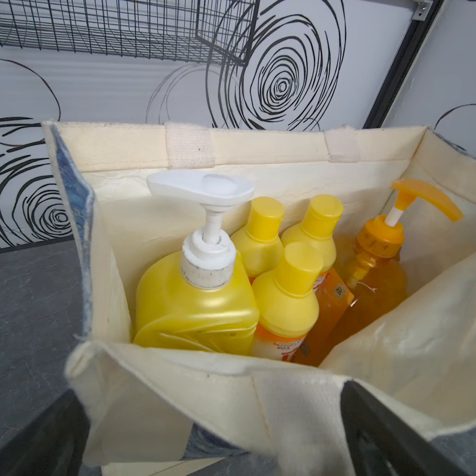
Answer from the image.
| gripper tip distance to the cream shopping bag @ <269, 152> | 20.0 centimeters |
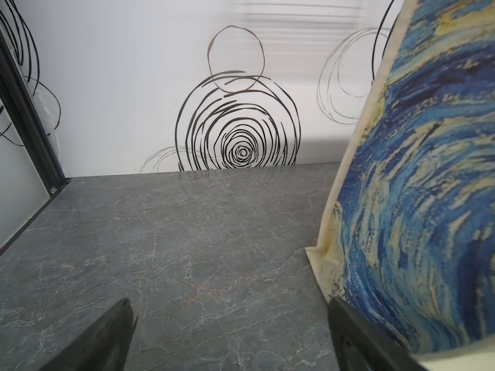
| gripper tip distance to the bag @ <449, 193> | 13.3 centimeters |
